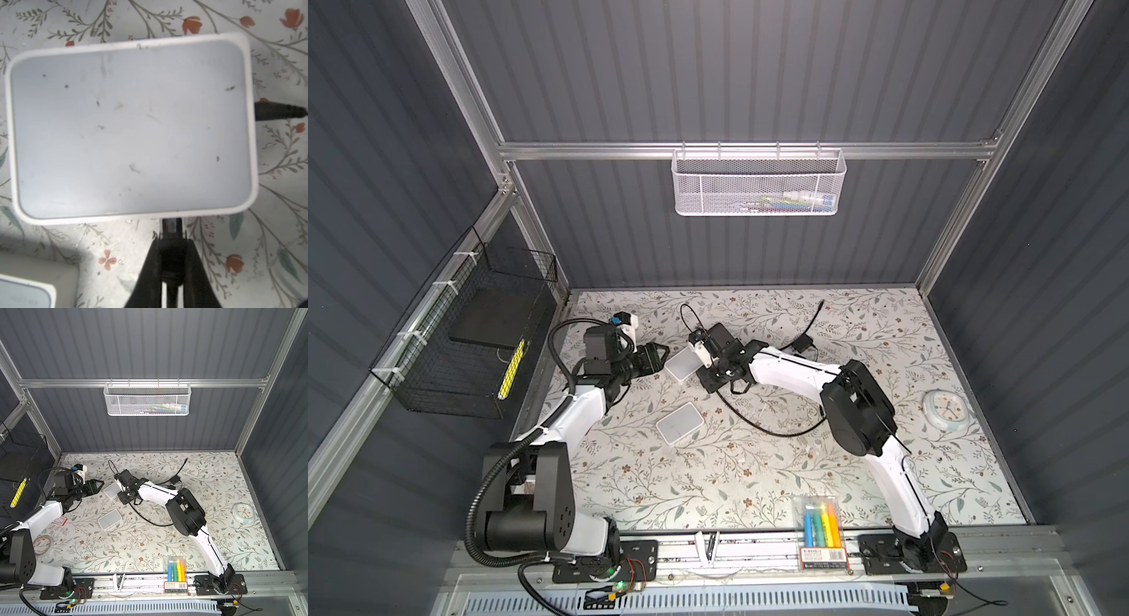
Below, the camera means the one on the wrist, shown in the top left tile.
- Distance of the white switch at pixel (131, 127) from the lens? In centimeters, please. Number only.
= 7.6
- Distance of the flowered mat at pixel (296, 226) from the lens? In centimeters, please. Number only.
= 11.4
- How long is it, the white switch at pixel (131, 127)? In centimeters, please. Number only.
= 10.9
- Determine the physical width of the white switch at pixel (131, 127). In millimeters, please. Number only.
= 72
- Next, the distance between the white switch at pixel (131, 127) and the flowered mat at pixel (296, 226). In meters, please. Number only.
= 0.121
